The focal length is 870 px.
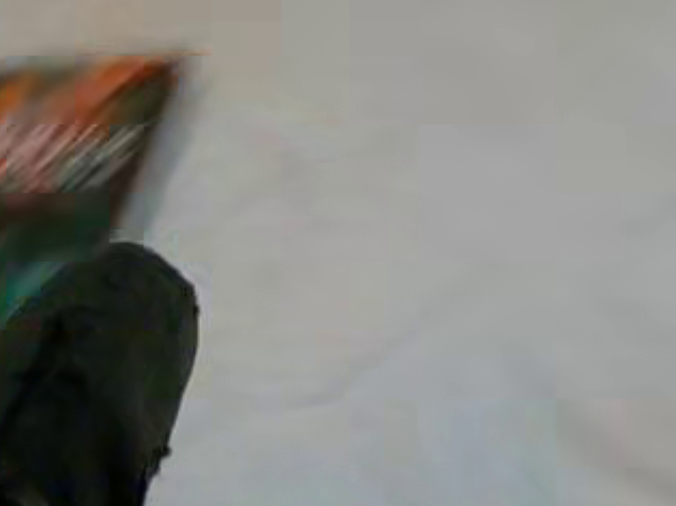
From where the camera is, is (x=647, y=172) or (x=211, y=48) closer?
(x=647, y=172)

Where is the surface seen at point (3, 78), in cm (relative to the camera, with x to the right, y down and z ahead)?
(-17.4, -9.2, 46.9)

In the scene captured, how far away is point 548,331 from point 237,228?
0.142 meters

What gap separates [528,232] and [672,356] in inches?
3.11

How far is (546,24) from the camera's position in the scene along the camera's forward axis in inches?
18.19

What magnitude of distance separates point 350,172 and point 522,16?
0.155 metres

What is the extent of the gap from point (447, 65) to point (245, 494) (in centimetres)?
24.9

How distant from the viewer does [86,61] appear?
0.466m

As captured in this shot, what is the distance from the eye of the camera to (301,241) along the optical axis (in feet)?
1.212

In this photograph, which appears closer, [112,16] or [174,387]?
[174,387]

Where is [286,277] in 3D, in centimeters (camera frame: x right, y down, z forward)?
(-2.0, 1.0, 35.7)

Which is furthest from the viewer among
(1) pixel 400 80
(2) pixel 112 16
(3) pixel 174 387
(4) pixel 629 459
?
(2) pixel 112 16

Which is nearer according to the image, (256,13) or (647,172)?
(647,172)

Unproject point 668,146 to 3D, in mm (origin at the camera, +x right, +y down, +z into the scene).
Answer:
(148, -47, 379)

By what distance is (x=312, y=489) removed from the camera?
29.5 cm

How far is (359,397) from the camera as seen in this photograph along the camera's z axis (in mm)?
312

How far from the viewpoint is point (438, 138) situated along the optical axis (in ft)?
1.330

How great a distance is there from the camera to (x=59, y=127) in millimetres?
428

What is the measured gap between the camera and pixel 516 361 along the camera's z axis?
1.027 ft

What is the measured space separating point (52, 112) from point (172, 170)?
73 millimetres

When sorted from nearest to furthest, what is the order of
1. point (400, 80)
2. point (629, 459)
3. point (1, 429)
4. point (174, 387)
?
1. point (1, 429)
2. point (174, 387)
3. point (629, 459)
4. point (400, 80)

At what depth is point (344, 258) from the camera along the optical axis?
35.8 centimetres

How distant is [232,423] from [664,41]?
0.958ft
